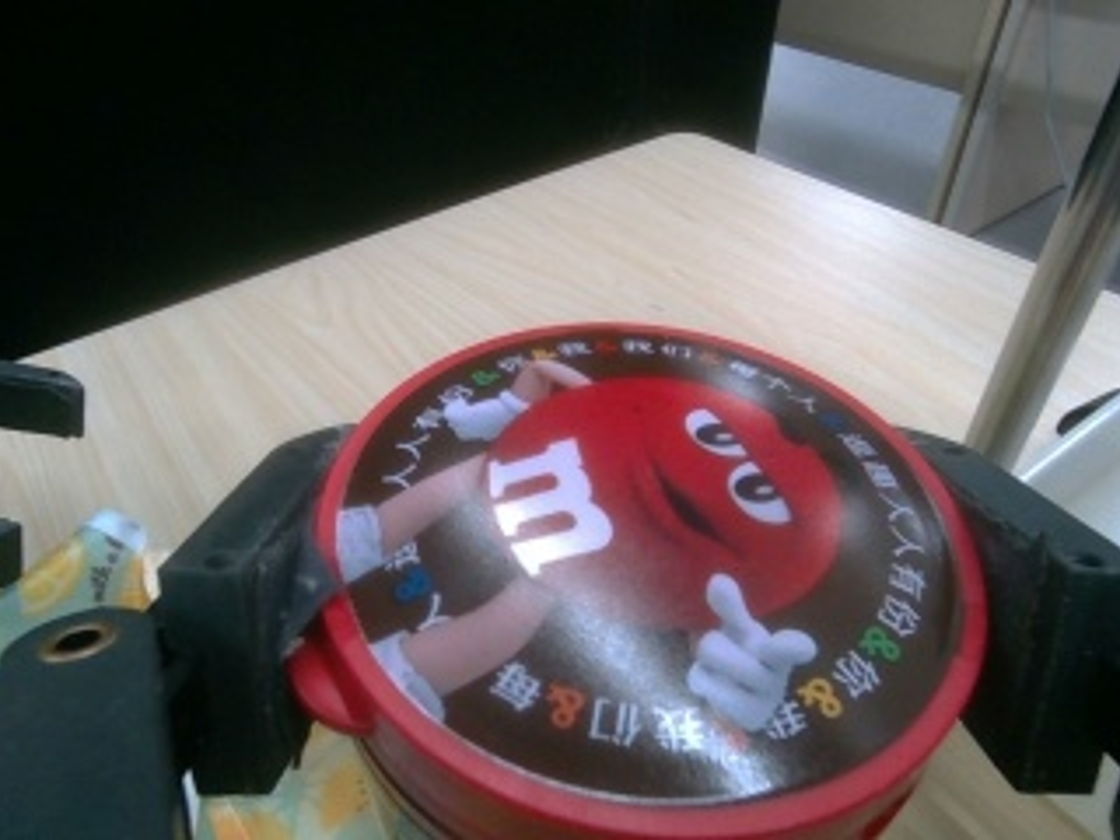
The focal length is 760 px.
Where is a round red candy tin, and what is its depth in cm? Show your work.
Location: (645, 645)
Opposite edges: (345, 578), (979, 586)
Size in the image = √((979 − 345)² + (586 − 578)²) = 634 px
Actual size ≈ 6.1 cm
Distance from the camera = focal length × actual size / size in the image = 760 × 6.1 / 634 = 7.3 cm
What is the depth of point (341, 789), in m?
0.222
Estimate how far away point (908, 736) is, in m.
0.062
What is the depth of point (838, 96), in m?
2.424
